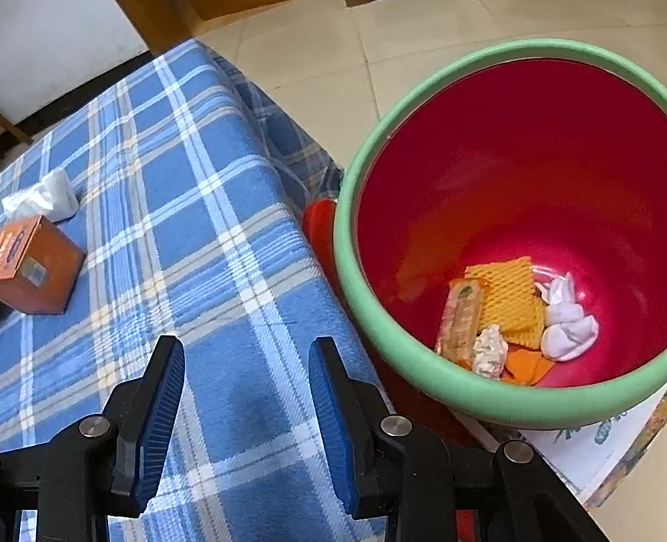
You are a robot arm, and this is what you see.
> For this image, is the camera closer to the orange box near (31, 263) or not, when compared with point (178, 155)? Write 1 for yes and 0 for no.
1
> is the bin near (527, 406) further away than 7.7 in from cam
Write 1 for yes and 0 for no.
0
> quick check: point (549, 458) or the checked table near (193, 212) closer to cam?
the checked table near (193, 212)
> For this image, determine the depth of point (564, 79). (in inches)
9.5 in or so.
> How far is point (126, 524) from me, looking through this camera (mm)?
Close to 132 mm.
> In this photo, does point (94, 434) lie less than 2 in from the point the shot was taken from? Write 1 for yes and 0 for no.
0
